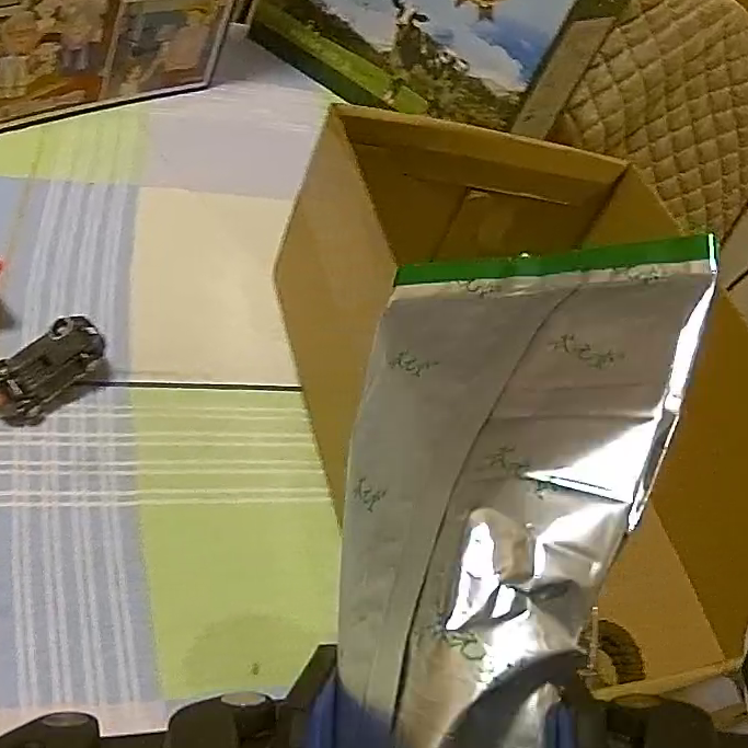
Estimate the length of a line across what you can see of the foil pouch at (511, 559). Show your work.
Real span ≈ 4.4 cm
Edge pixels: (345, 519), (602, 582)
Span in pixels = √((602 − 345)² + (582 − 519)²) = 265 px
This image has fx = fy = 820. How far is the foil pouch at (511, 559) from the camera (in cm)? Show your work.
Distance = focal length × real span / span in pixels = 820 × 4.4 / 265 = 13.6 cm
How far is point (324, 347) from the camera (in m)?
0.413
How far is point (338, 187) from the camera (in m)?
0.390
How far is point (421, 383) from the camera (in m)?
0.135
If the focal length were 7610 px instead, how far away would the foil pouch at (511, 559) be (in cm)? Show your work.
Distance = focal length × real span / span in pixels = 7610 × 4.4 / 265 = 126.4 cm
